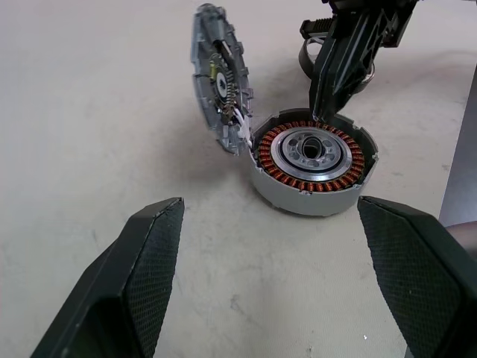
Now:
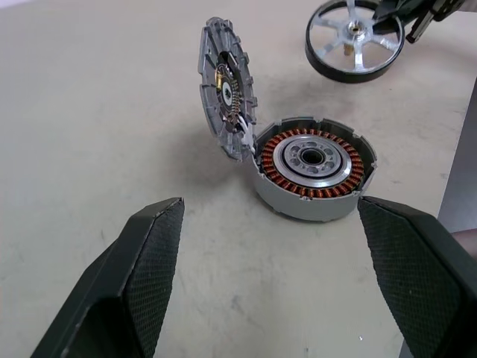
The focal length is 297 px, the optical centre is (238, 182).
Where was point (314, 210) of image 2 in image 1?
[314, 205]
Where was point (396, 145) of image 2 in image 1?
[396, 136]
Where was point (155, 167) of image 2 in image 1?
[149, 163]
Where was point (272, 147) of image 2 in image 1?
[269, 140]
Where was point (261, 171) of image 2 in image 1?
[258, 165]
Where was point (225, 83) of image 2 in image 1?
[219, 74]
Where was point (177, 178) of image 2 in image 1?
[171, 174]
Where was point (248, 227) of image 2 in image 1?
[246, 224]
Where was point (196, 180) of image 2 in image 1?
[191, 176]
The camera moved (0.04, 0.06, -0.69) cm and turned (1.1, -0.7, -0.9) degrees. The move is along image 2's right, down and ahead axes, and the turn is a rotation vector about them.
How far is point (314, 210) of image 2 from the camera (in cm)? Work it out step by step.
Same point in image 1: (314, 205)
Lens distortion: small
With the camera's turn undone = (314, 205) rotated by (-1.1, 0.7, 0.9) degrees = (318, 212)
Disparity in x = 318 − 314 = 4 px, too small to triangulate
Depth ≈ 18.8 cm
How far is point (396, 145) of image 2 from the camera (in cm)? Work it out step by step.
Same point in image 1: (396, 136)
Lens distortion: small
With the camera's turn undone = (396, 136) rotated by (-1.1, 0.7, 0.9) degrees = (401, 144)
Disparity in x = 401 − 396 = 5 px, too small to triangulate
Depth ≈ 25.0 cm
